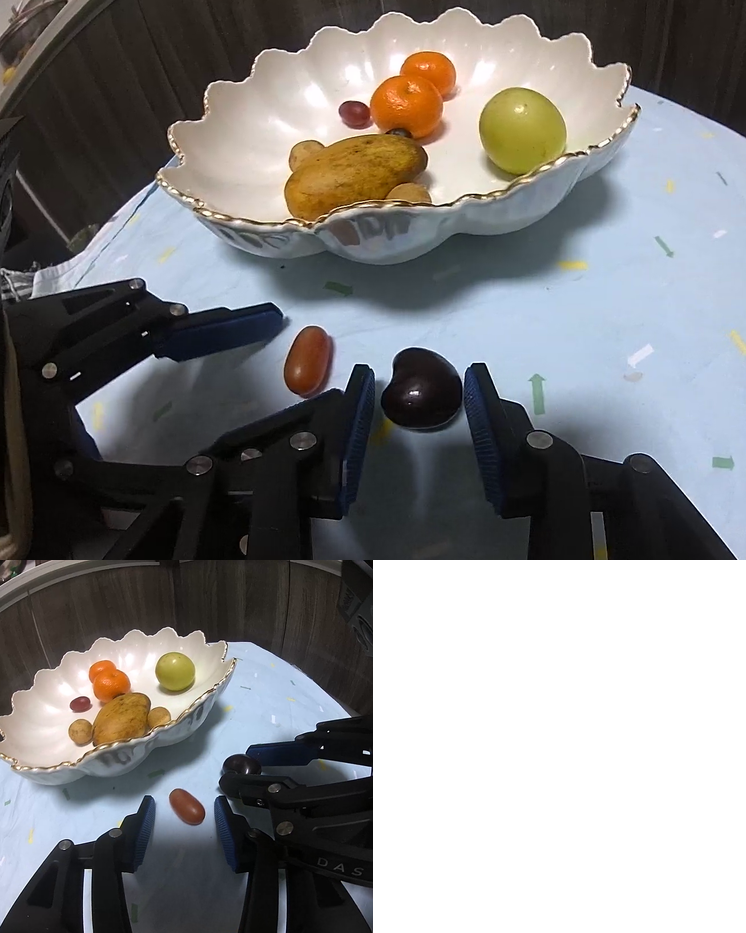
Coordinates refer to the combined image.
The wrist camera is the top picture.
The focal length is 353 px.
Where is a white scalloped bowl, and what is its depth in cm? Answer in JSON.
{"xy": [240, 157], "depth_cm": 21.4}
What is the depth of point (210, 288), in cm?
17.7
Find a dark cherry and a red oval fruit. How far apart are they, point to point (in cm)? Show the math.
Dark cherry: at (422, 396), depth ≈ 11.0 cm
Red oval fruit: at (308, 360), depth ≈ 13.2 cm
Offset across the image ≈ 4.5 cm
Depth offset = 13.2 - 11.0 = 2.2 cm
Total distance = √(offset across the image² + depth offset²) = √(4.5² + 2.2²) = 5.0 cm
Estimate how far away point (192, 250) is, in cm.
19.9
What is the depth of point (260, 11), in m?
0.365
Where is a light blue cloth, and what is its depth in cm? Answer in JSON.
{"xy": [668, 288], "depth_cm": 13.9}
